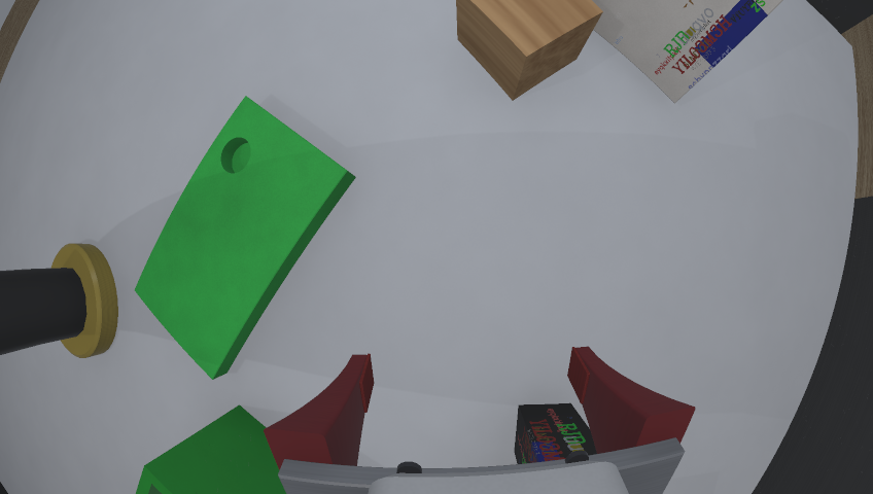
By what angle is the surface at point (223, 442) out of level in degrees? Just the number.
90
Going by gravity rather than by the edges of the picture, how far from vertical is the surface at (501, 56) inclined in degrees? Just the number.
0
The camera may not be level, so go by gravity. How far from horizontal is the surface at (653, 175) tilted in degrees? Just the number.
0
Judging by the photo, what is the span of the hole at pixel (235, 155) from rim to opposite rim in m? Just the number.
0.021
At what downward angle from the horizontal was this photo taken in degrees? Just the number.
86
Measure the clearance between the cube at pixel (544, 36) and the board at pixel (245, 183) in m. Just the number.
0.093
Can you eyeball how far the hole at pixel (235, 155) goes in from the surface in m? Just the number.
0.012
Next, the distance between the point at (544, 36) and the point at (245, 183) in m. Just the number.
0.166
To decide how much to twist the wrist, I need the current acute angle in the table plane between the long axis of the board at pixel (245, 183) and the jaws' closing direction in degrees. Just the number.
52
